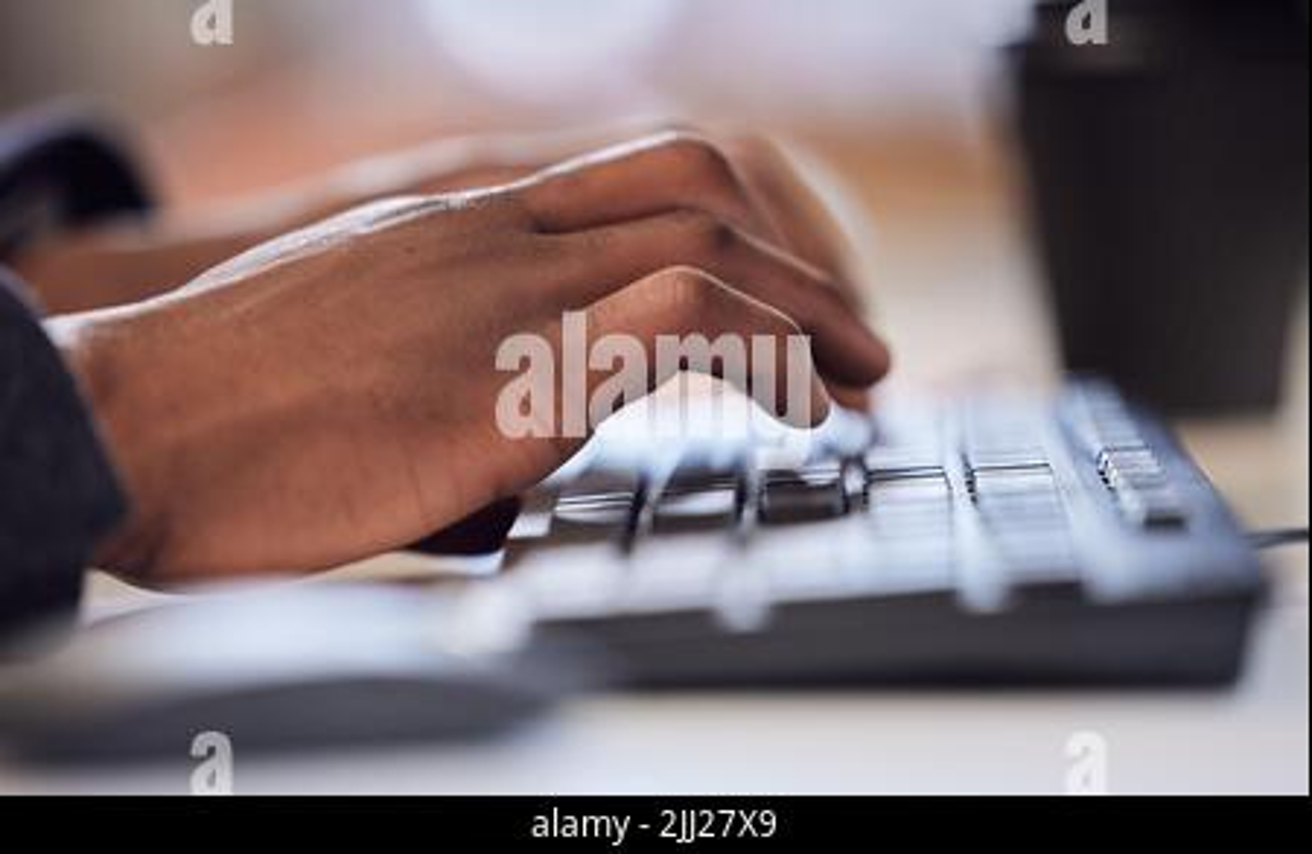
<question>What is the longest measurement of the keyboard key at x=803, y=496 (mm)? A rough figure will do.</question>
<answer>~18 mm</answer>
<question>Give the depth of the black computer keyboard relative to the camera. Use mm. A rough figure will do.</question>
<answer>~500 mm</answer>
